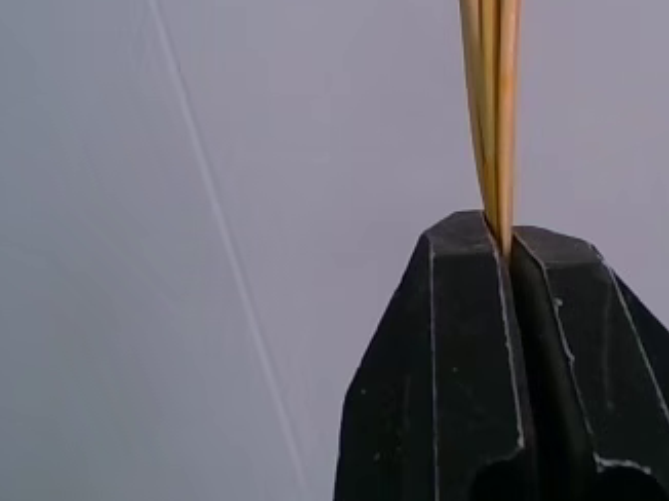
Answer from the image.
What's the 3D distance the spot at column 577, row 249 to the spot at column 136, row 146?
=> That's roughly 0.622 meters.
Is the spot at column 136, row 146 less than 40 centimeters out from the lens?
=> no
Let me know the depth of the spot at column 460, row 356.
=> It's about 0.068 meters away.
